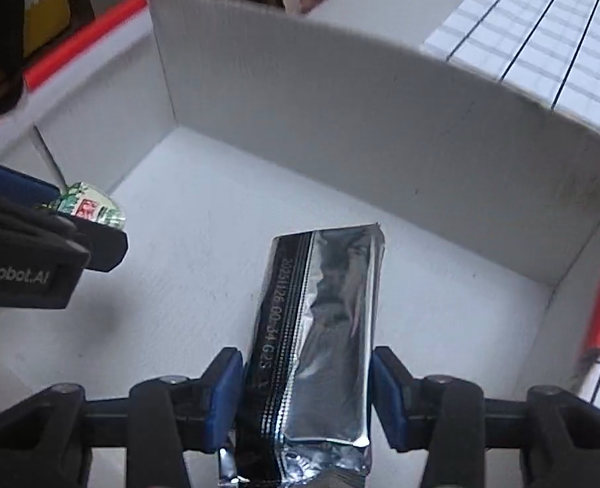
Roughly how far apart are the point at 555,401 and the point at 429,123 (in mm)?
165

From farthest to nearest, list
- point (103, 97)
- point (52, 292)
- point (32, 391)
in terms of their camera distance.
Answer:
point (103, 97), point (32, 391), point (52, 292)

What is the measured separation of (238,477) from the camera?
0.384ft

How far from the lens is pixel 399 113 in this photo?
22.9 cm

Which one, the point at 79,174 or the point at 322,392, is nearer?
the point at 322,392

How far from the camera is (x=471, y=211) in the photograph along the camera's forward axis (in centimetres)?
24.5

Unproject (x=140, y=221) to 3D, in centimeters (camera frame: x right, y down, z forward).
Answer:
(-9.8, -1.4, 29.3)

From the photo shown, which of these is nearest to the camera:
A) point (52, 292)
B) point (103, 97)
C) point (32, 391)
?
point (52, 292)

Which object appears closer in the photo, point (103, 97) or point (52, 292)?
point (52, 292)

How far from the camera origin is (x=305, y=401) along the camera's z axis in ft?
0.414

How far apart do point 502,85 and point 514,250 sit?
9.7cm

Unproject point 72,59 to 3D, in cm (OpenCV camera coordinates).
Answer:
(-12.2, -9.8, 23.1)

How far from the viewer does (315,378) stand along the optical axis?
0.130 metres

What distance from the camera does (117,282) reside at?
270 millimetres

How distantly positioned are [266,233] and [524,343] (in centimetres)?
15.5

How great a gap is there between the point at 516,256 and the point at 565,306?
5.3 centimetres

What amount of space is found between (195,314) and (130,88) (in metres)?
0.144

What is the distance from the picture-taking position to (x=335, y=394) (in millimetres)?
126

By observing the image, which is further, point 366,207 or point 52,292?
point 366,207

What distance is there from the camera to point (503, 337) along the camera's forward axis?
236 millimetres

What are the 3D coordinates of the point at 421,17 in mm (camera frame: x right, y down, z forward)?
(112, -208, 412)

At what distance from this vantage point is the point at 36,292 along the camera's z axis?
111 mm

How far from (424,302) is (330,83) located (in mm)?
123
